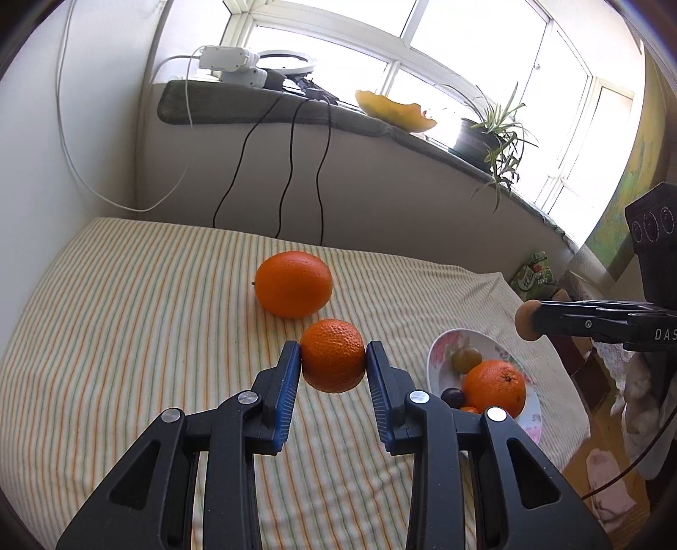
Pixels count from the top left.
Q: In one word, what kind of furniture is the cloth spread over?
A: Table
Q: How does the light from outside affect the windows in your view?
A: The windows are overexposed and look almost entirely white.
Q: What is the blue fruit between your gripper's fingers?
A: It's orange, not blue.
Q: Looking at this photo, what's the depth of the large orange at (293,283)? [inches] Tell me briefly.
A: The large orange at (293,283) sits 8.8 in from the camera.
